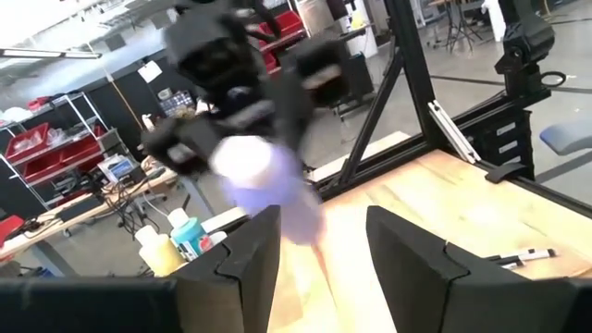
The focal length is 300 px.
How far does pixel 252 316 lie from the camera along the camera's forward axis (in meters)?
0.069

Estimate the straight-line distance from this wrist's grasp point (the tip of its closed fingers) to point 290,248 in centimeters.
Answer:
47.9

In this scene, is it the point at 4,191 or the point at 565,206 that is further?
the point at 4,191

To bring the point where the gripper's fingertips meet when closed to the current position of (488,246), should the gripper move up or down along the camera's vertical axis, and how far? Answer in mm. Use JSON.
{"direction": "down", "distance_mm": 83}

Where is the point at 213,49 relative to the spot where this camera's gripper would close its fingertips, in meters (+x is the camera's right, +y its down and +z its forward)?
(-0.073, -0.107, 0.110)

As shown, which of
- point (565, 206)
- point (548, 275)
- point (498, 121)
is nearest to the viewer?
point (548, 275)

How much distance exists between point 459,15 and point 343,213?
5.323 meters

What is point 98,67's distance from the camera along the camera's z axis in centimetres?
415.4

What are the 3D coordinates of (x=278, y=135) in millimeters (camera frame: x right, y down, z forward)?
(-14, -25, 221)

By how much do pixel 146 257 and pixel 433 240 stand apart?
49.8 centimetres

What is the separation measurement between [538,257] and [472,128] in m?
0.378

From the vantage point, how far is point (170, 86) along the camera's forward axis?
4.253 metres

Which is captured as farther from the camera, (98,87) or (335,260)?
(98,87)

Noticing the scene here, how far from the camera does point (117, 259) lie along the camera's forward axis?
2.963 m

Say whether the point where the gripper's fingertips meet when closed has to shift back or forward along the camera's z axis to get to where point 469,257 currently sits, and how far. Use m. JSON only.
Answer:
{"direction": "back", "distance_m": 0.044}

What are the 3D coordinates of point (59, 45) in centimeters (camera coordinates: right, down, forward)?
(-323.2, -167.0, 400.7)

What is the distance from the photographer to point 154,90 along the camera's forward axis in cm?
421.9

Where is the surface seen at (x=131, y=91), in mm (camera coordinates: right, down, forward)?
(-2326, -1089, 4147)

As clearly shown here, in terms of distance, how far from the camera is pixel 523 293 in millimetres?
41

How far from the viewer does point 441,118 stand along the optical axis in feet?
2.003

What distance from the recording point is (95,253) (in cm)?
332.2

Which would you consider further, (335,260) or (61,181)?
(61,181)

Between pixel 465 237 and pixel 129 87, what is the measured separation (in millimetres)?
4700

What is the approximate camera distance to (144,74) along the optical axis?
4.148 meters

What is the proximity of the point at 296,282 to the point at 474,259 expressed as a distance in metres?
0.449

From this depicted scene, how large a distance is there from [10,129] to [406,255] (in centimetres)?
539.6

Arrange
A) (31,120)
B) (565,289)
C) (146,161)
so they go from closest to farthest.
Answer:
(565,289)
(146,161)
(31,120)
